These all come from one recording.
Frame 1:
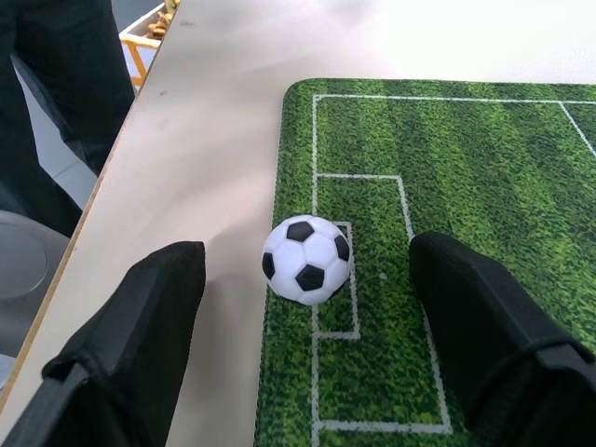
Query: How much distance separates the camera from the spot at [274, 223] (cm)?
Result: roughly 11.8 centimeters
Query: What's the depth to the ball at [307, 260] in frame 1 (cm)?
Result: roughly 8.6 centimeters
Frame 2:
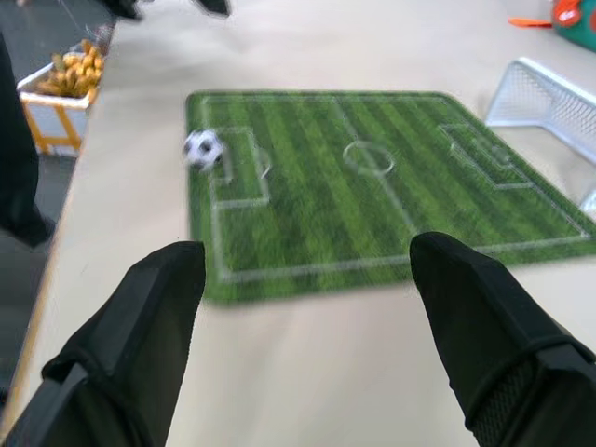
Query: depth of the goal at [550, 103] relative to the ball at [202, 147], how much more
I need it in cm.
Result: roughly 9.3 centimeters
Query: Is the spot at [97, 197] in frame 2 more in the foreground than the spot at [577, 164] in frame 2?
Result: yes
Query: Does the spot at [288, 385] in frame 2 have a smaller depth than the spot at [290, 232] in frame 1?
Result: no
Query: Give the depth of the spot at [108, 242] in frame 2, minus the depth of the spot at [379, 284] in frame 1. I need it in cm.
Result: 7.5 centimeters
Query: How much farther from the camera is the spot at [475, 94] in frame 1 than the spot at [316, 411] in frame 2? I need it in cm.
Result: 2.2 centimeters
